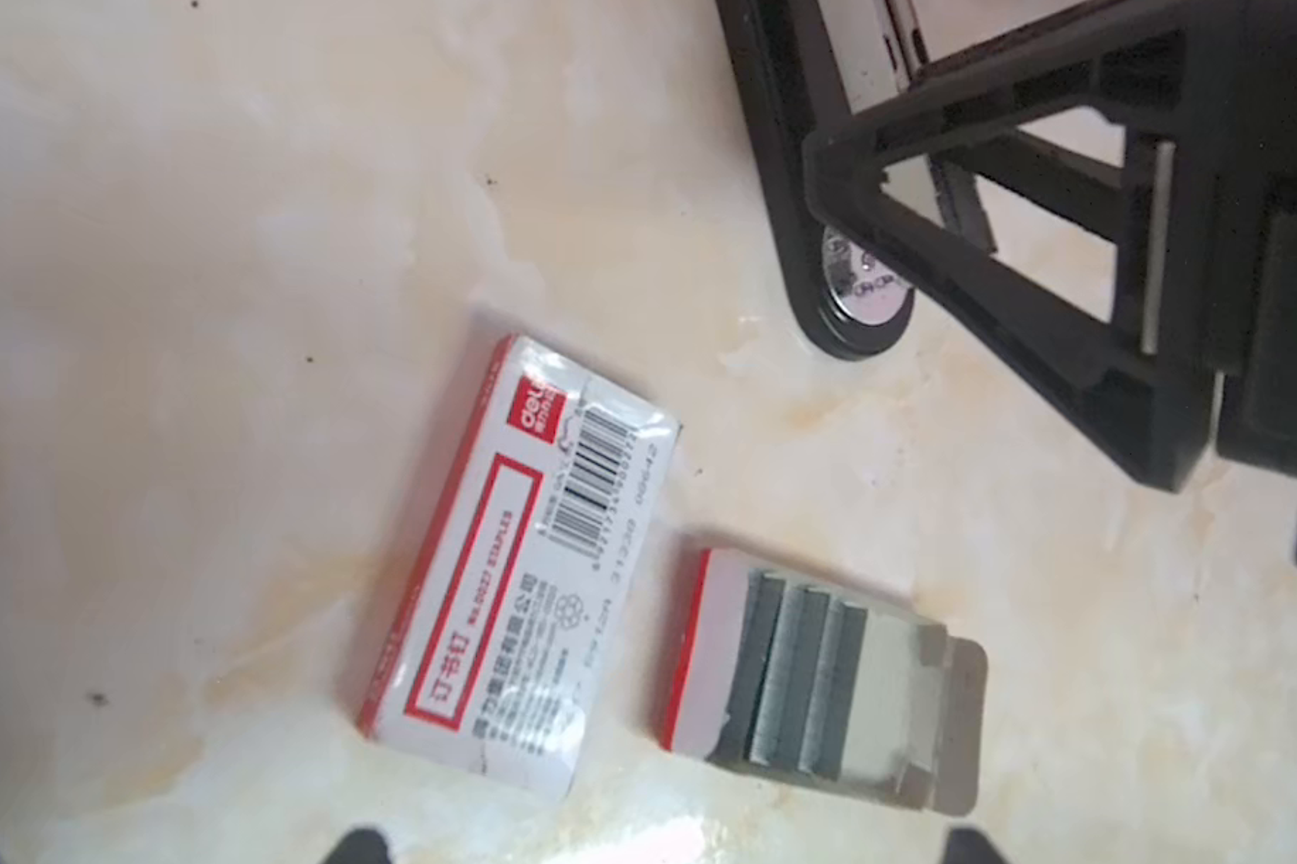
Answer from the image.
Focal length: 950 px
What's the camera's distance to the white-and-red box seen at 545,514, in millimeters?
172
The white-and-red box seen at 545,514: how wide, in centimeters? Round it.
4
